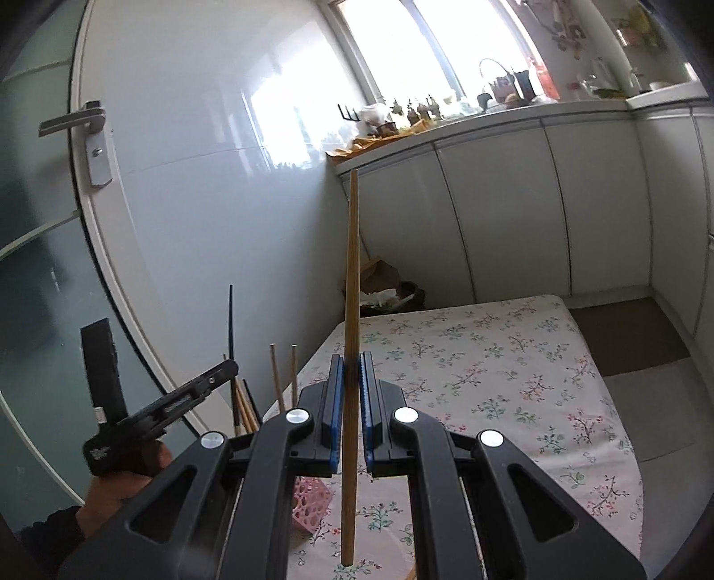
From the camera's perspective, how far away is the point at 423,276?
3.509 feet

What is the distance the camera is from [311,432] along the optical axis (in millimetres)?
74

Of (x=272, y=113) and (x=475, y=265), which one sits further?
(x=475, y=265)

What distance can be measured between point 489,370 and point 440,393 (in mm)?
92

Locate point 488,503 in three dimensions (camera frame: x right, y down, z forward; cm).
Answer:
(3.4, 5.2, 4.8)

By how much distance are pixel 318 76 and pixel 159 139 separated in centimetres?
94.4

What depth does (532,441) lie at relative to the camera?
0.841 feet

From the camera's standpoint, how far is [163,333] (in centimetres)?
35.4

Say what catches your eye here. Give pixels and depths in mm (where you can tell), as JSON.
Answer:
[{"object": "basket", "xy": [310, 495], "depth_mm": 262}, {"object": "floral cloth", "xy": [491, 370], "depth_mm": 403}, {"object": "handle", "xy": [72, 123]}, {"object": "wooden chopstick", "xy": [351, 277]}, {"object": "black chopstick", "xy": [230, 321]}]

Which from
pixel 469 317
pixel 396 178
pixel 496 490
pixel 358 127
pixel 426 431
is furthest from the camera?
pixel 358 127

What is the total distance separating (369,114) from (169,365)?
152.1cm

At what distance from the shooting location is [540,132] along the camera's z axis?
2.016 feet

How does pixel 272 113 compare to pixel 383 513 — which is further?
pixel 272 113

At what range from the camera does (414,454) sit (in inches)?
2.61

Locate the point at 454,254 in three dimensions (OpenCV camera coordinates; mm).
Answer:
(381, -156, 962)

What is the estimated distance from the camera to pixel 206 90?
0.528 m

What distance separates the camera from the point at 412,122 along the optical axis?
1.279 metres

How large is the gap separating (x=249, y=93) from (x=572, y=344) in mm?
1066
